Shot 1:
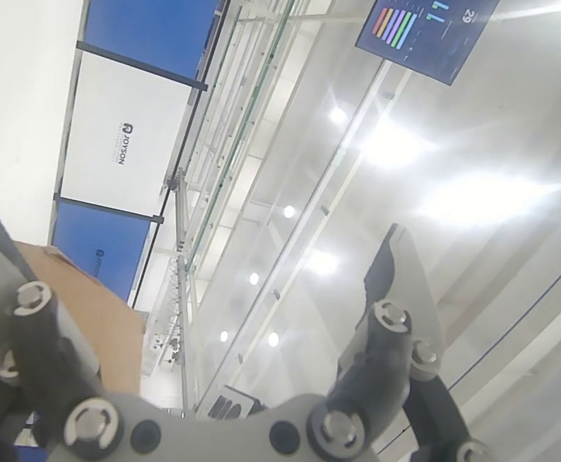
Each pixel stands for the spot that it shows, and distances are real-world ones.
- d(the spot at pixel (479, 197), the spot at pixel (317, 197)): 1.92m
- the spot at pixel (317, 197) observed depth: 4.96m
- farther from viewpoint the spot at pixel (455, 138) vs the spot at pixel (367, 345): the spot at pixel (455, 138)
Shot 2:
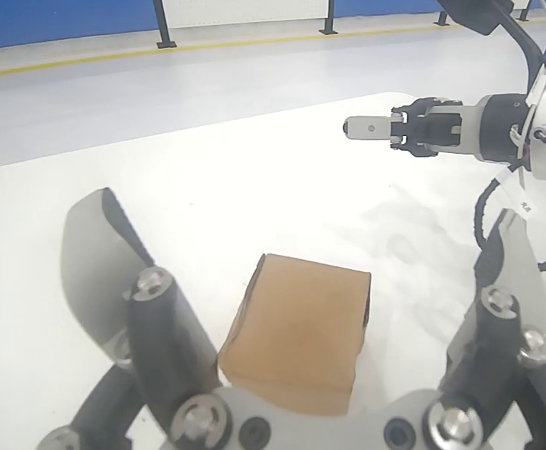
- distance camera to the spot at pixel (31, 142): 1.88m
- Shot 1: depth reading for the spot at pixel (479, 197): 4.02m
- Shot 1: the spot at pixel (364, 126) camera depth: 4.53m
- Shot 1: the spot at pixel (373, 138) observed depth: 4.43m
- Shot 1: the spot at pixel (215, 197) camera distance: 5.90m
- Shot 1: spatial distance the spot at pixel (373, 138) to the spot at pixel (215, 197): 2.85m
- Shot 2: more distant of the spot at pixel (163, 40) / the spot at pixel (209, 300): the spot at pixel (163, 40)
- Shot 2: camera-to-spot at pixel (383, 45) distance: 2.90m
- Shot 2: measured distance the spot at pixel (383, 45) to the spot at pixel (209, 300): 3.26m
